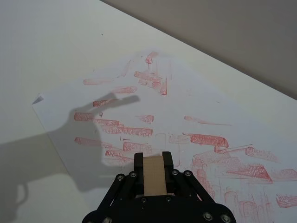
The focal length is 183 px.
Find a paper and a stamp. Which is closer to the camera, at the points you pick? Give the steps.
Paper: at (116, 88), depth ≈ 25.2 cm
Stamp: at (154, 178), depth ≈ 14.5 cm
Depths: 14.5 < 25.2
Closer to the camera: stamp
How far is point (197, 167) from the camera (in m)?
0.188
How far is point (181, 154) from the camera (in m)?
0.197
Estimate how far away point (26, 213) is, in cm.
16.1
